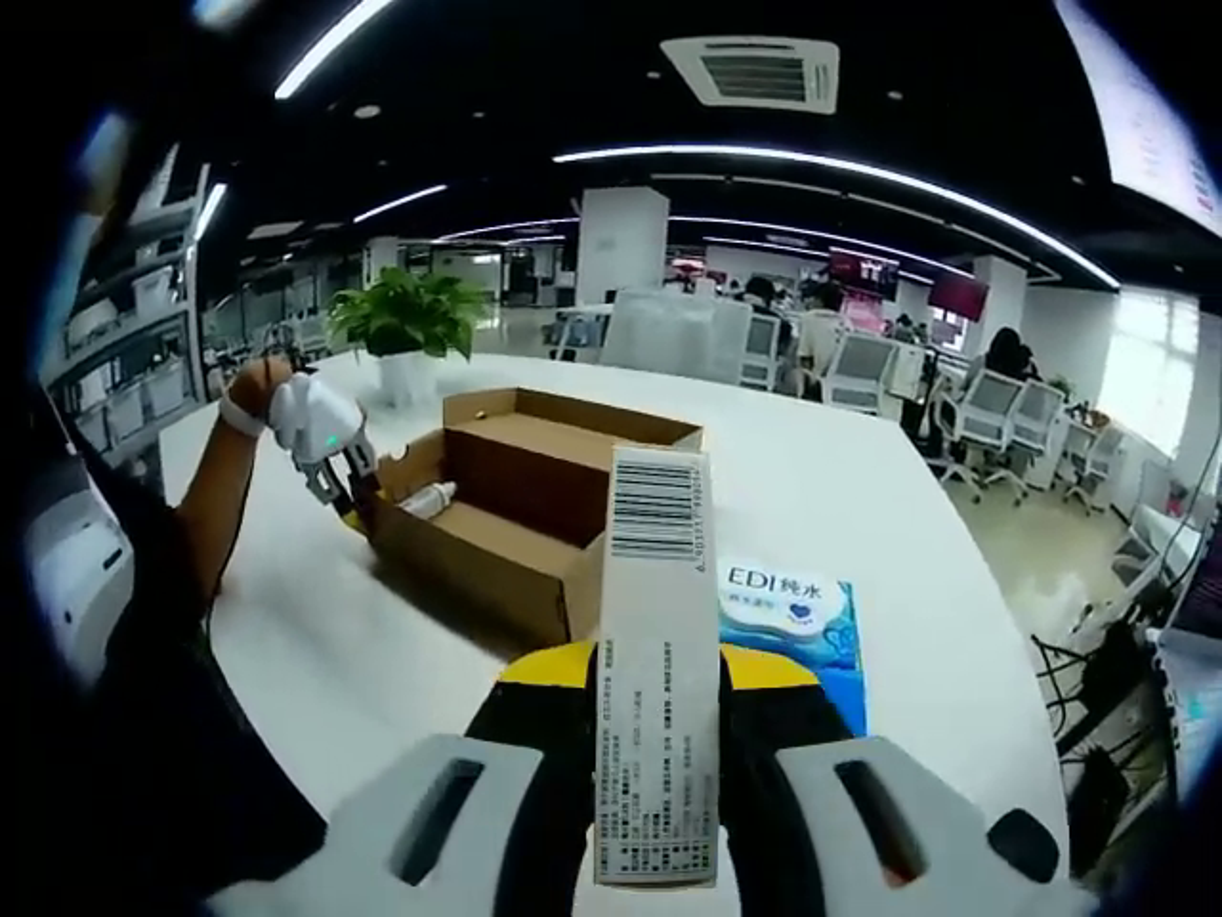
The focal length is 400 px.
[request] Using column numbers that increase to the right, is the column of the barcode the smaller number compared with the potted plant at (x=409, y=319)?
[reply] no
[request] If the image were wrongly displayed as its mirror image, which way would one look from the barcode to find the potted plant, right or left?
[reply] right
[request] If an editor dragged the two together until they overlapped, respecting occlusion by depth, which of the blue tissue pack or the barcode would stay fully visible?
[reply] the barcode
[request] If you convert top-origin pixel y to y-up coordinates using y' = height - y, which has the smaller y', the potted plant or the blue tissue pack?
[reply] the blue tissue pack
[request] Suppose the blue tissue pack gets bumped rightward in the photo. Does that move it toward the centre?
[reply] no
